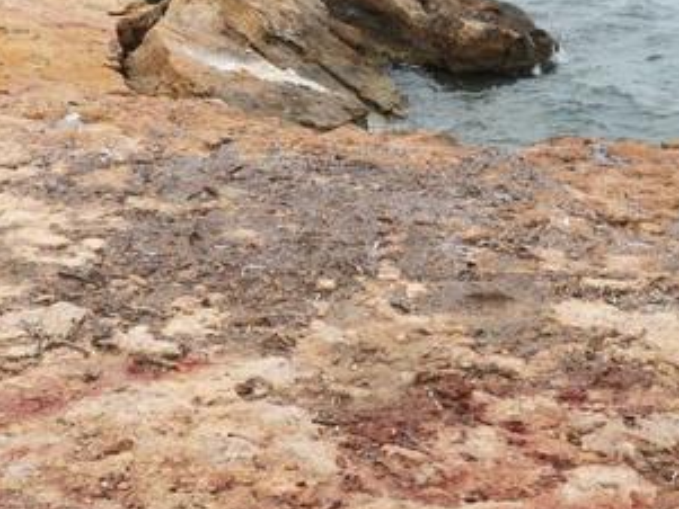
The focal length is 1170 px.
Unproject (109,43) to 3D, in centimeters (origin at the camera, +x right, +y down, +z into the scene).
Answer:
(-288, -266, 1466)

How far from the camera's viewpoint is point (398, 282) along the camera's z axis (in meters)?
8.21

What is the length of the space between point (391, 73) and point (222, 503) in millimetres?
13713

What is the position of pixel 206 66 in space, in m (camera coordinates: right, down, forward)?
(-1.55, -2.22, 13.66)

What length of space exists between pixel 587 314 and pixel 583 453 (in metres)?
1.74

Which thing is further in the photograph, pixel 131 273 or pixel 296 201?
pixel 296 201

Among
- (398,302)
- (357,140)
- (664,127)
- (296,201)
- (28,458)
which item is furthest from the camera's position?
(664,127)

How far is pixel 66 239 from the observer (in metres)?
8.58

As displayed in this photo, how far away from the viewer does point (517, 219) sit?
31.0 feet

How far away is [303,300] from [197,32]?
7551 millimetres

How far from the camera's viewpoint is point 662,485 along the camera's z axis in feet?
19.7

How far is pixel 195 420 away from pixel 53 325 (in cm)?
142

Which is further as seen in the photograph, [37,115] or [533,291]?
[37,115]

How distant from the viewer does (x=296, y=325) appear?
7.53 m

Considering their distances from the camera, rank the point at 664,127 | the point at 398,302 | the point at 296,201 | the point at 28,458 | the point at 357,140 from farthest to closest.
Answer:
the point at 664,127, the point at 357,140, the point at 296,201, the point at 398,302, the point at 28,458

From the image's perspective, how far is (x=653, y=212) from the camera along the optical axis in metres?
9.79

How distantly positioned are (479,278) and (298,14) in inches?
380

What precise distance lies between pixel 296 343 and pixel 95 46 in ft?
27.1

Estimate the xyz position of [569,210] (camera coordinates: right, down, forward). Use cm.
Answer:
(194, -37, 970)

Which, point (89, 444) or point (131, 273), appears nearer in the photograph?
point (89, 444)

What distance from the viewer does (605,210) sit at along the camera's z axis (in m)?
9.74

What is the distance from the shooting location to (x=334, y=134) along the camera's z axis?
1166cm

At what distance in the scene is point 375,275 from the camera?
8.30m
